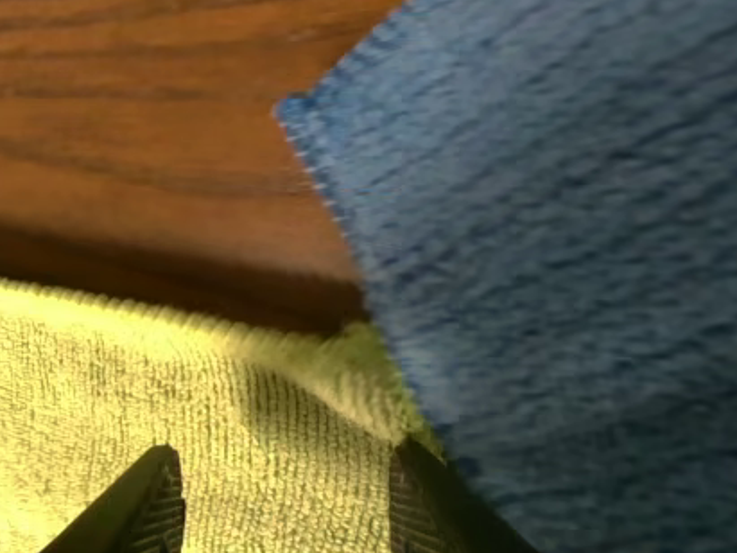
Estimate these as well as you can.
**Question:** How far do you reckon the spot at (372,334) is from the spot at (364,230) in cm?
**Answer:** 1.7 cm

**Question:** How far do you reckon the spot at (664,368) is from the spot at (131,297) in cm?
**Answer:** 9.2 cm

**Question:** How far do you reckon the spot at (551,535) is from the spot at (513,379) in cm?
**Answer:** 2.3 cm

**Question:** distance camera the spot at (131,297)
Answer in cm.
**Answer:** 11.4 cm

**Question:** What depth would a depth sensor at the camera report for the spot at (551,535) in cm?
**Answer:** 8.6 cm

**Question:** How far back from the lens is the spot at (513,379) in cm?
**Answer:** 8.4 cm

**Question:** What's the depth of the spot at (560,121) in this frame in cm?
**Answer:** 7.7 cm

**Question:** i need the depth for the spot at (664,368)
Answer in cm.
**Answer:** 7.6 cm

